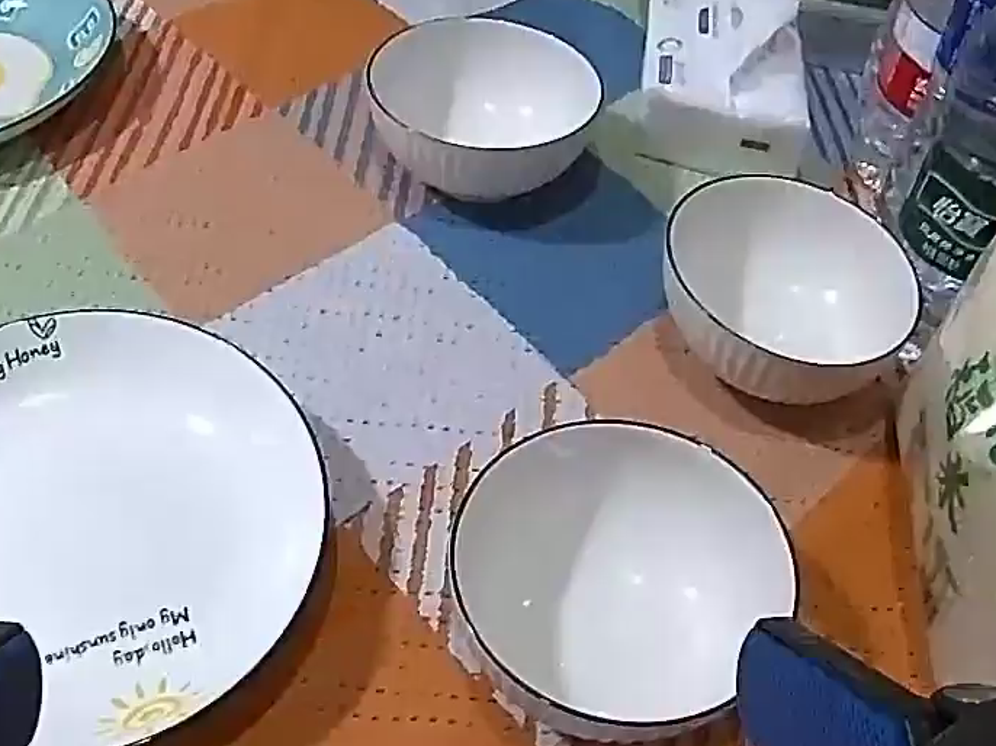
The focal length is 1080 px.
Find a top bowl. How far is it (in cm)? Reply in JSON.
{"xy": [484, 103], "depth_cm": 57.9}
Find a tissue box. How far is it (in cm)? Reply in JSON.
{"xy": [709, 32], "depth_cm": 57.4}
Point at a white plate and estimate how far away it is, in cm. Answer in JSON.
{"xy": [112, 484], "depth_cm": 42.8}
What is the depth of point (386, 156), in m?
0.580
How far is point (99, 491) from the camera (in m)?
0.427
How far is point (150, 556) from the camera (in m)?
0.408
